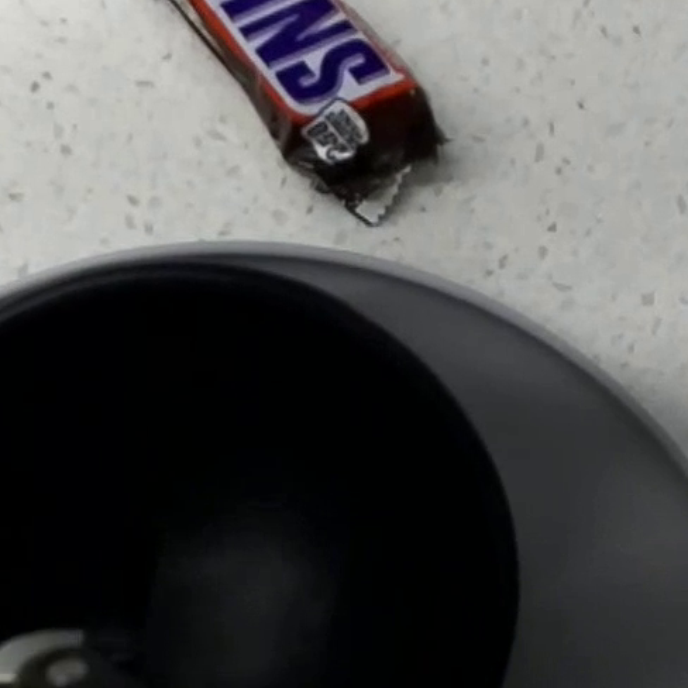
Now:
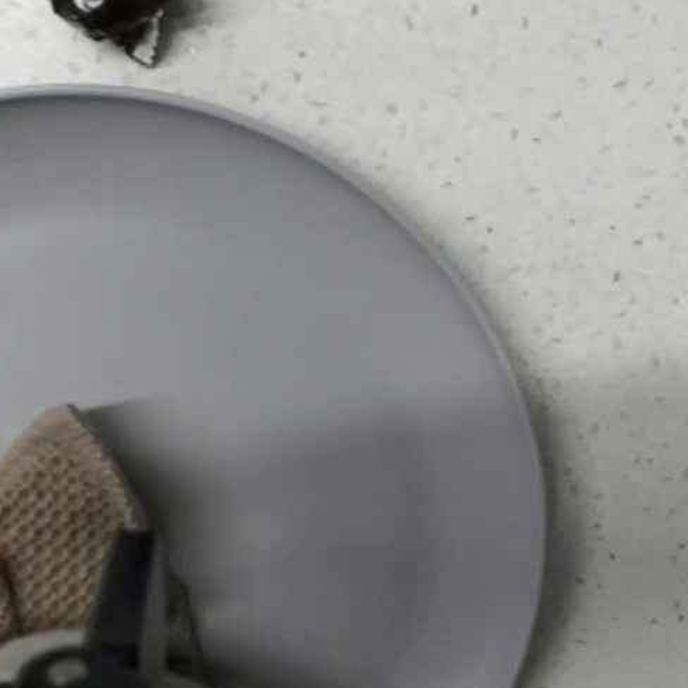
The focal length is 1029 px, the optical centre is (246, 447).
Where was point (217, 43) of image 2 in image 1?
[454, 204]
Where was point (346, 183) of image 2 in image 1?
[599, 389]
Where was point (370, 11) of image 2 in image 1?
[638, 187]
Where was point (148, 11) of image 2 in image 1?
[396, 169]
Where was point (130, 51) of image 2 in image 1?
[353, 205]
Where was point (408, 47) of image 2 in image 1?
[676, 231]
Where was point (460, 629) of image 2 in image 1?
out of view
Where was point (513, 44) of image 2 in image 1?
out of view
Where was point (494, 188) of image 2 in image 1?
out of view
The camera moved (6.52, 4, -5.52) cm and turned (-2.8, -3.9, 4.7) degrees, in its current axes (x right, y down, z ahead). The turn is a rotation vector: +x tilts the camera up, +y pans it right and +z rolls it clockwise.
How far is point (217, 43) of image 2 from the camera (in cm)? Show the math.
Same point in image 1: (454, 204)
Lens distortion: small
Without the rotation = (454, 204) rotated by (2.8, 3.9, -4.7) degrees = (508, 126)
Shift in x = 508 - 217 = 291 px
Pixels from centre = 508 - 246 = 262 px
Depth = (focal length · move right - pixels from centre · move ahead) / shift = (1029 · 6.52 - 262 · (-5.52)) / 291 = (6709.08 - (-1446.24)) / 291 = 8155.32 / 291 = 28.0 cm
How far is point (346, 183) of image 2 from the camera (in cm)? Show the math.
Same point in image 1: (599, 389)
Lens distortion: small
Without the rotation = (599, 389) rotated by (2.8, 3.9, -4.7) degrees = (673, 304)
Shift in x = 673 - 346 = 327 px
Pixels from centre = 673 - 246 = 427 px
Depth = (focal length · move right - pixels from centre · move ahead) / shift = (1029 · 6.52 - 427 · (-5.52)) / 327 = (6709.08 - (-2357.04)) / 327 = 9066.12 / 327 = 27.7 cm
